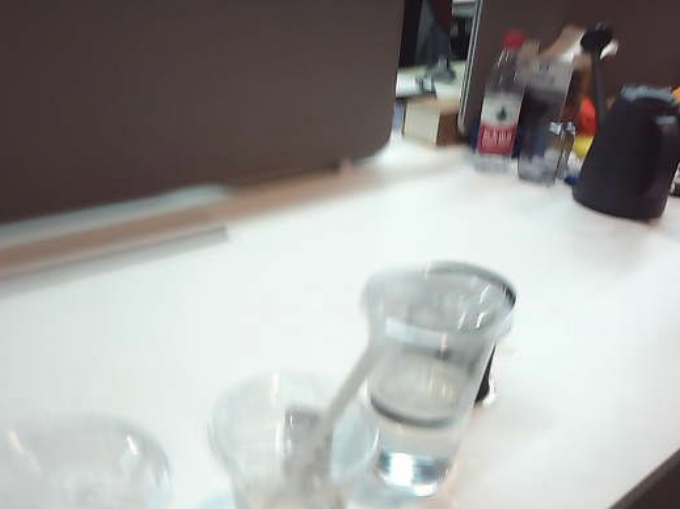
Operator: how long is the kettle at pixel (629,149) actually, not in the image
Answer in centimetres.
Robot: 19 cm
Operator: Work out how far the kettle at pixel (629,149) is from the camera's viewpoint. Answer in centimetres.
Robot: 87 cm
